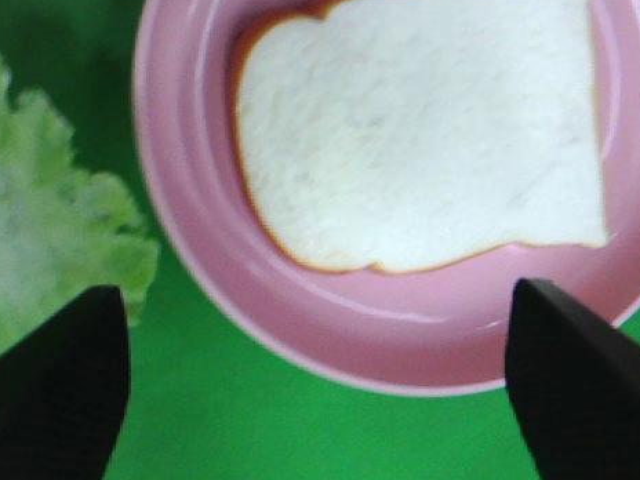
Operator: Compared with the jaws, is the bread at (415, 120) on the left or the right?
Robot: right
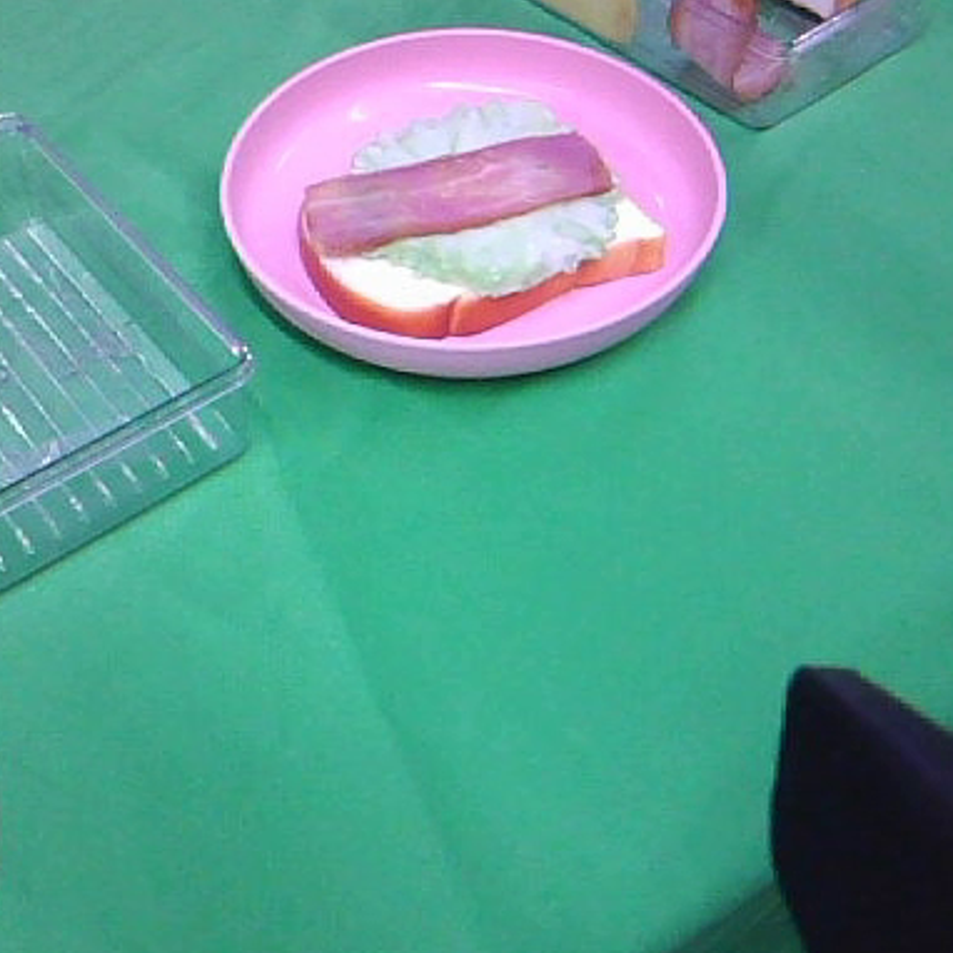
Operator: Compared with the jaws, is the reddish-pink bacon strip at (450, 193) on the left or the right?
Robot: right
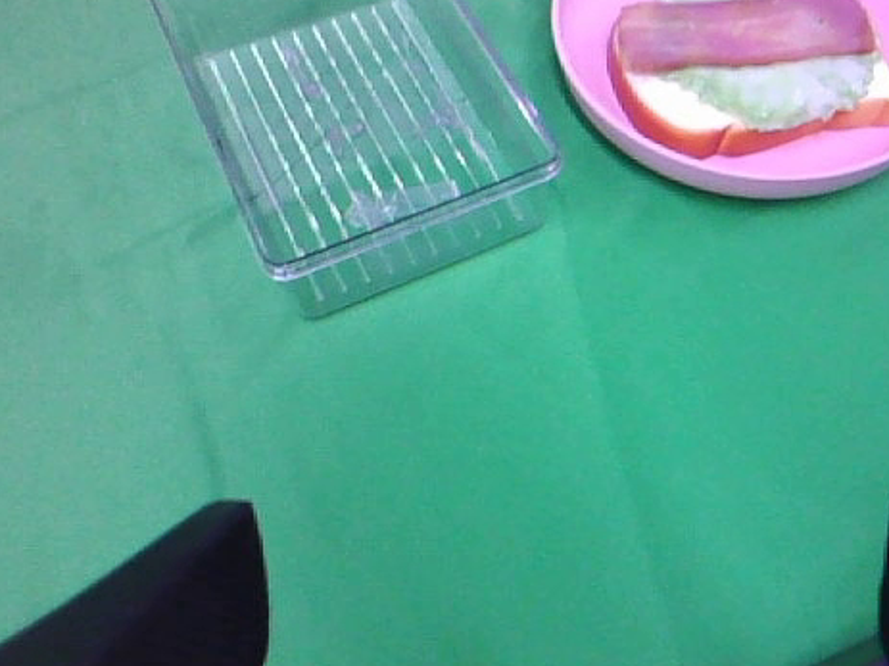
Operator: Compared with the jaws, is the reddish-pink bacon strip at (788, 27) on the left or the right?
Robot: right
